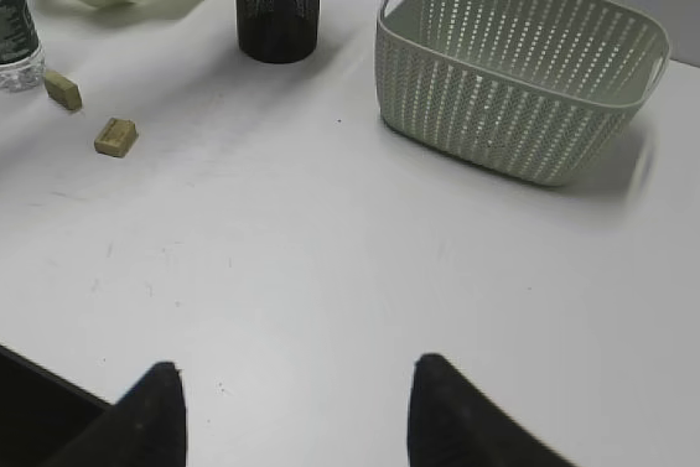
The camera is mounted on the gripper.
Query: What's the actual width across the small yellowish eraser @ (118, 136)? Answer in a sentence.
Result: Side to side, the width of the small yellowish eraser @ (118, 136) is about 2.5 centimetres.
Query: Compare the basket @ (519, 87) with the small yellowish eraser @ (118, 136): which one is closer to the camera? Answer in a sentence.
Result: Of the basket @ (519, 87) and the small yellowish eraser @ (118, 136), the lower depth value goes to the basket.
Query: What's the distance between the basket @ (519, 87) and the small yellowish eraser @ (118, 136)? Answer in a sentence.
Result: Measured point to point, the basket @ (519, 87) and the small yellowish eraser @ (118, 136) are 30.2 centimetres apart.
